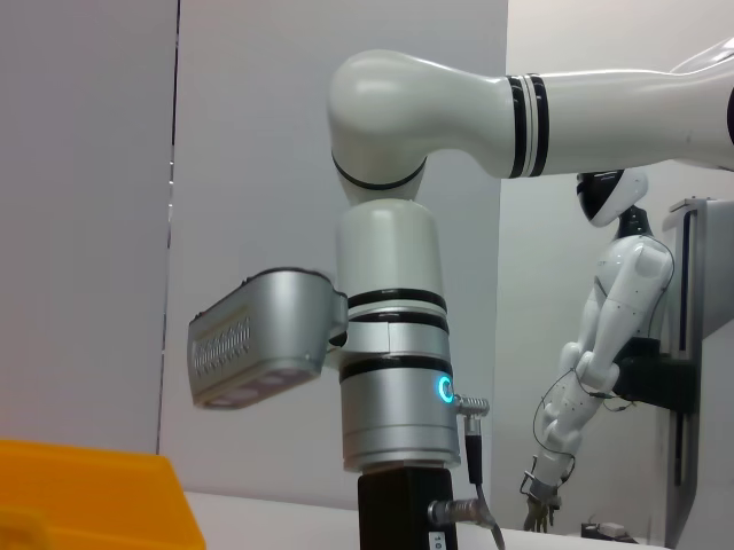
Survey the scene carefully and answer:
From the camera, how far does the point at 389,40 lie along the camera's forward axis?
81.1cm

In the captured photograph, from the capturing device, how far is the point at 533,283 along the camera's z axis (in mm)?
2415

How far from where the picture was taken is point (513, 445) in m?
2.408

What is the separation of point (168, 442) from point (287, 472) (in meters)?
0.152

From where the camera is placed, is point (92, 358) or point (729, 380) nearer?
point (92, 358)

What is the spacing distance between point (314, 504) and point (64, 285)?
397 millimetres

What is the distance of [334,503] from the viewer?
0.814m

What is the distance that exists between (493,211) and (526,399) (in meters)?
1.754

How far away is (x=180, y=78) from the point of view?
84.8 cm

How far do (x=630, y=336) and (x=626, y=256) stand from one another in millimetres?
215

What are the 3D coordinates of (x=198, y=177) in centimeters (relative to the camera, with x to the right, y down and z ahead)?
(-19.4, -12.2, 84.8)

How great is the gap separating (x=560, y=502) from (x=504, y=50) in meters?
1.492

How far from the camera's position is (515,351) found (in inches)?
95.46

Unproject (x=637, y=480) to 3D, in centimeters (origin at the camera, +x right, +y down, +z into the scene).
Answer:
(90.3, 66.1, 229.5)

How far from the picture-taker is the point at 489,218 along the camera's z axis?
0.788 metres

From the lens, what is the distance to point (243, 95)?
0.839m

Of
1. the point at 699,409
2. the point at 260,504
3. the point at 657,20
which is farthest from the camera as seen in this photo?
the point at 657,20

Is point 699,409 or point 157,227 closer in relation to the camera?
point 157,227

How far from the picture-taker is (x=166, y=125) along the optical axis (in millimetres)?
846

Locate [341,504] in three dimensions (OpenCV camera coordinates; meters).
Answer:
(-0.021, 0.263, 0.813)

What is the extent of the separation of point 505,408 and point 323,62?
6.020 feet

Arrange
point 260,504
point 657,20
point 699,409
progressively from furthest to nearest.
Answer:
point 657,20
point 699,409
point 260,504
